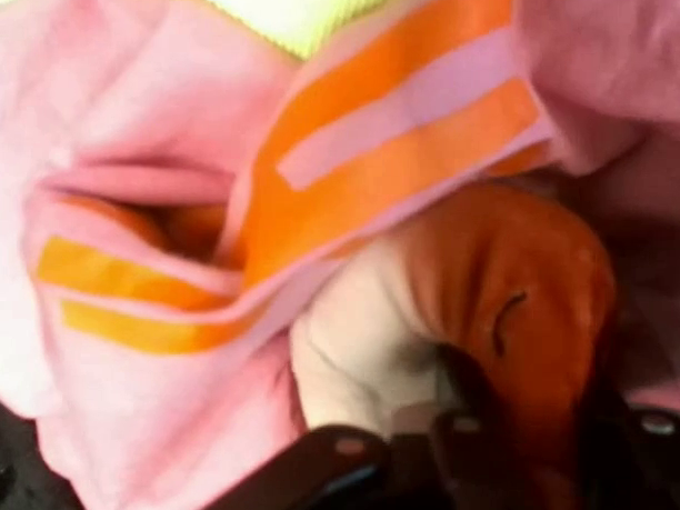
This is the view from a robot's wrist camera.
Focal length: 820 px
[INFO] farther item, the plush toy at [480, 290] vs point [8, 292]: point [8, 292]
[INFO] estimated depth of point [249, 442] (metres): 0.186
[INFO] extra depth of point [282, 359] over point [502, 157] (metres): 0.025
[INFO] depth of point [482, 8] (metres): 0.153
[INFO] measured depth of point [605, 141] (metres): 0.164
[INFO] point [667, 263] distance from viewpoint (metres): 0.169
